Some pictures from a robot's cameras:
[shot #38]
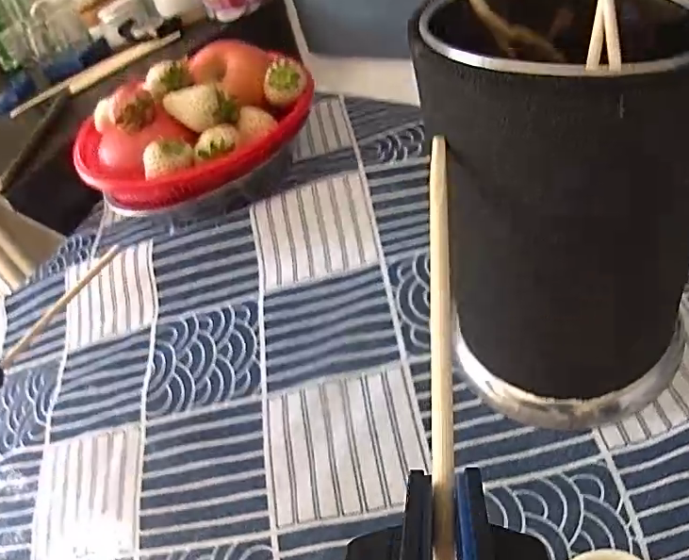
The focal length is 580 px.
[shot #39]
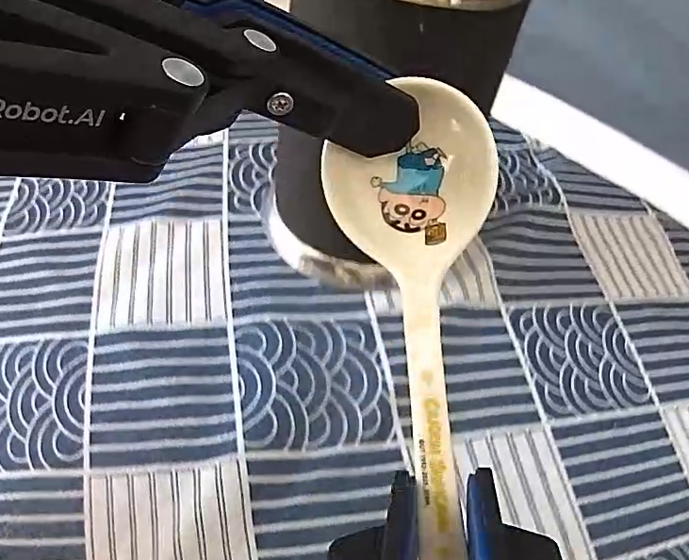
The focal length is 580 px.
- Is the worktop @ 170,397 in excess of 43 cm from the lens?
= No.
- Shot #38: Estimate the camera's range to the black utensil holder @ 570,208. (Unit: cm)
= 16.5
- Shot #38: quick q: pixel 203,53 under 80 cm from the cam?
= Yes.
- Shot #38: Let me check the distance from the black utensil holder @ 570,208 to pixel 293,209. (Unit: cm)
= 23.1
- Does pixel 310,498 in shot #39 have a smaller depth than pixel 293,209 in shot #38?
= Yes.
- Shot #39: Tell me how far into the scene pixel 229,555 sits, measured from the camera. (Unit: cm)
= 21.7
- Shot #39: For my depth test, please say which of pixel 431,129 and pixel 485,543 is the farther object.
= pixel 431,129
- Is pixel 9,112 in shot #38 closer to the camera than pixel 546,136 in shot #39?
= No.
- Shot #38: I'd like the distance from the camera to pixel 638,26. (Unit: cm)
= 18.8
